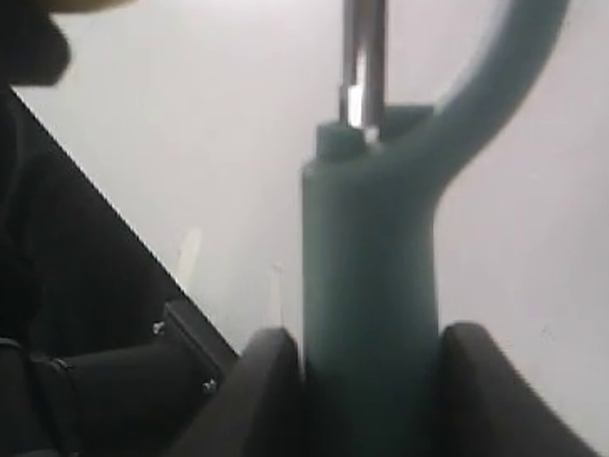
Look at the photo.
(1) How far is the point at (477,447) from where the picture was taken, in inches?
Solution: 3.5 in
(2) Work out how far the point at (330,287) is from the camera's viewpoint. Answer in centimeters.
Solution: 10.6 cm
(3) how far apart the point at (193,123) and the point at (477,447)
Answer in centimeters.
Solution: 47.6 cm
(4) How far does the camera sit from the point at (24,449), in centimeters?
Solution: 41.4 cm
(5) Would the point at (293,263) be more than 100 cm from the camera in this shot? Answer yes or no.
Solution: no
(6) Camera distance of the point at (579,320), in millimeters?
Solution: 333 mm
